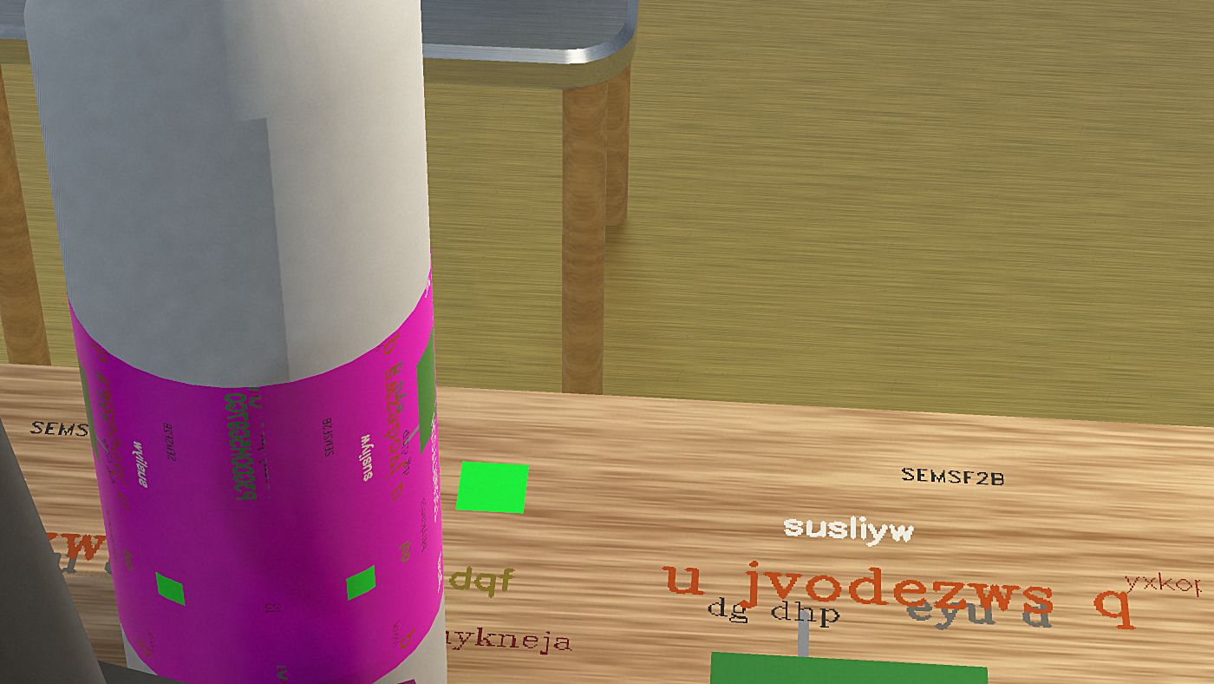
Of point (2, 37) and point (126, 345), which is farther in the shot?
point (2, 37)

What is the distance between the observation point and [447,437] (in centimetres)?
84.4

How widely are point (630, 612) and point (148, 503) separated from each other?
0.174 meters

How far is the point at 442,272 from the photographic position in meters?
2.212

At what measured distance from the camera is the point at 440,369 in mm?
2129

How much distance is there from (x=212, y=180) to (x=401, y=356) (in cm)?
8.3

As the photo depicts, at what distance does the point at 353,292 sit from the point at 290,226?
0.030m

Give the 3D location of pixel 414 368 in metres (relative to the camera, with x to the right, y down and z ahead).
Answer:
(-0.047, 0.006, 0.667)

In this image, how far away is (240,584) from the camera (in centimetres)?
68.1

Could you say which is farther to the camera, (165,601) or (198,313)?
(165,601)

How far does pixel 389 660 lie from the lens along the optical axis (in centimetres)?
72.0

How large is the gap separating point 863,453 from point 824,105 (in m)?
1.560

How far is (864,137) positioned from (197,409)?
5.726ft

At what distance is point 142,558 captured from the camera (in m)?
0.690

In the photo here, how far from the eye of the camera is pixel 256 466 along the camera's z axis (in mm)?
653

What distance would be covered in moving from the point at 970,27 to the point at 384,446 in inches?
73.29

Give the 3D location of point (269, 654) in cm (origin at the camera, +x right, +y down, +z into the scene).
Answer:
(-8.6, 7.9, 69.8)

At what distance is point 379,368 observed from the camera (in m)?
0.651

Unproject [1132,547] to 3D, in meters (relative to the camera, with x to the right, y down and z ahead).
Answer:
(0.156, 0.061, 0.814)

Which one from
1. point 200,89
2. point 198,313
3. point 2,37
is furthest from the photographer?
point 2,37

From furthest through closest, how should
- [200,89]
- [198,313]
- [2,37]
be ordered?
1. [2,37]
2. [198,313]
3. [200,89]

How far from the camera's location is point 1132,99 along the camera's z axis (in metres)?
2.391

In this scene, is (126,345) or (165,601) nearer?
(126,345)
